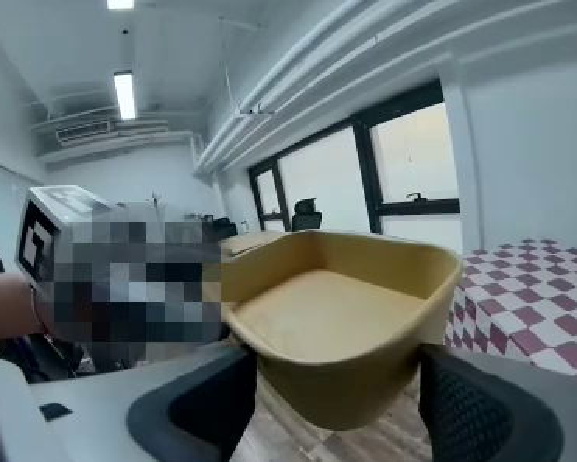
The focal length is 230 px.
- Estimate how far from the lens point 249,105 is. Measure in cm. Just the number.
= 195.8
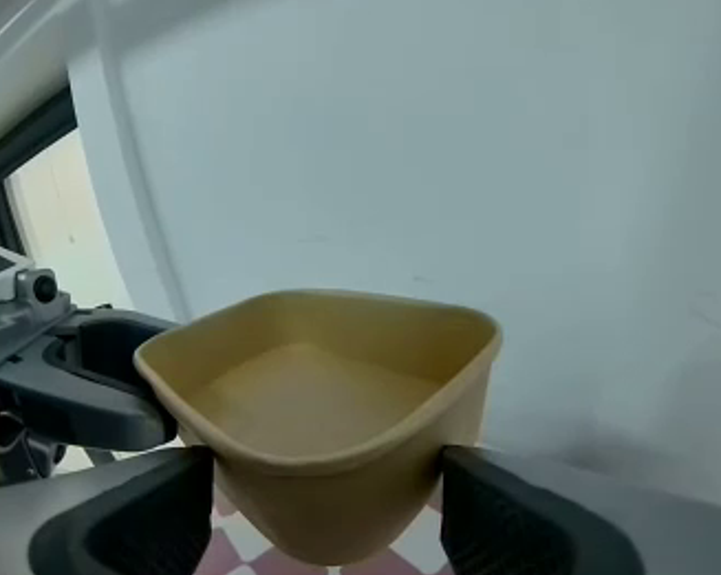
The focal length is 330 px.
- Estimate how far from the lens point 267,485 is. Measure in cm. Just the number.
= 7.3
